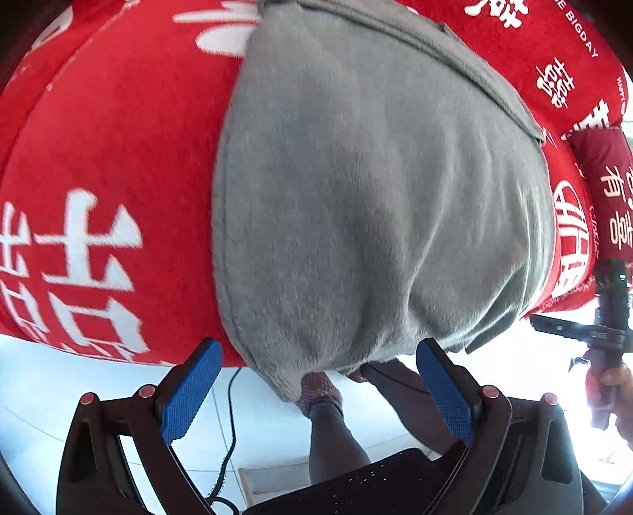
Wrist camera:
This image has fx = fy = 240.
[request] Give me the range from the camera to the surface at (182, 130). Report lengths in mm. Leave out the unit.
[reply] 134
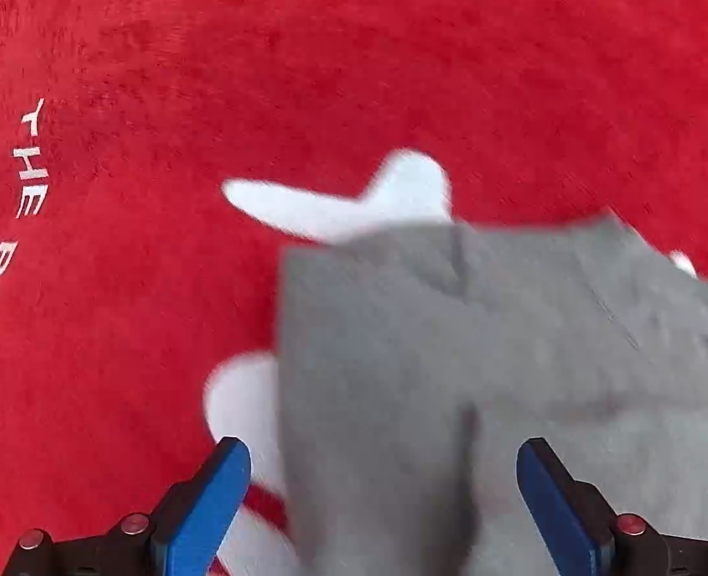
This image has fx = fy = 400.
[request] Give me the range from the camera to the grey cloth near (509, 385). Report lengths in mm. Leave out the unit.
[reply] 170
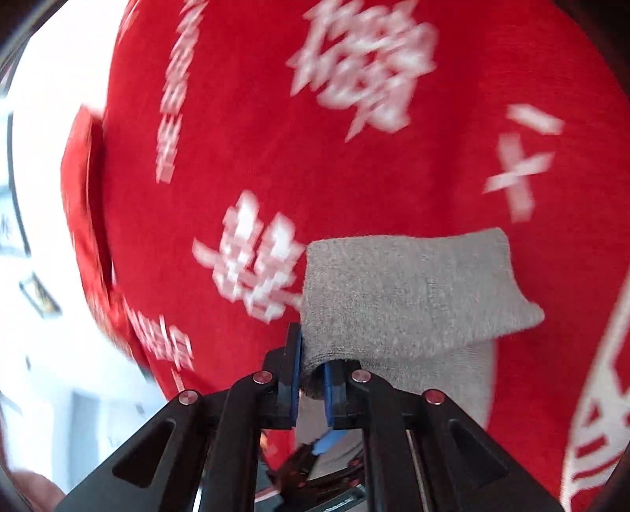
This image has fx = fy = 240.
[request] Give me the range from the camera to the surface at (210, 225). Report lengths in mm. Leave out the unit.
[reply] 366
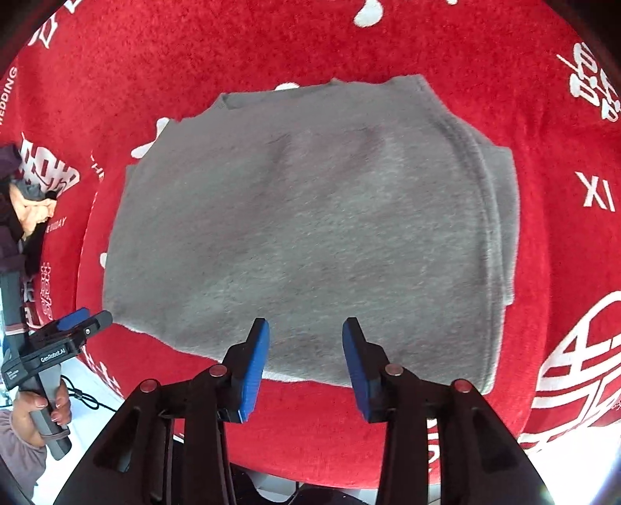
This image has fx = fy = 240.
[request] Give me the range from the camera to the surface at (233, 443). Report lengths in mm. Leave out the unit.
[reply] 201
